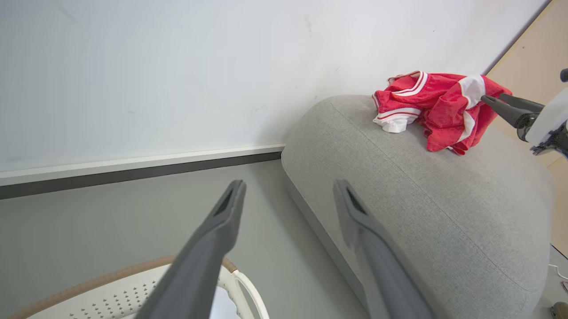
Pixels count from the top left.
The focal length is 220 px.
**How far off is the clothing at (x=437, y=106) from whoever took this picture?
Options: 9.4in | 16.0in**
16.0in

**Looking at this photo, what's the depth of the seat at (x=421, y=190)?
Options: 14.3in | 9.0in**
14.3in

**Range to the spot at pixel (x=462, y=106)?
Options: 15.6in | 31.7in**
15.6in

**Compare the depth of the spot at pixel (x=109, y=28) and the spot at pixel (x=392, y=261); which is closer to the camera?
Options: the spot at pixel (x=109, y=28) | the spot at pixel (x=392, y=261)**
the spot at pixel (x=392, y=261)

**What's the range from the camera to the spot at pixel (x=382, y=165)?
Options: 15.8in | 7.5in**
15.8in

**Tell me the distance from the viewpoint to the spot at pixel (x=434, y=163).
Options: 25.9in | 15.6in | 9.4in**
15.6in

**What is the distance between the camera and the spot at pixel (x=327, y=239)?
Options: 38.0in | 128.6in | 69.9in | 20.7in**
20.7in

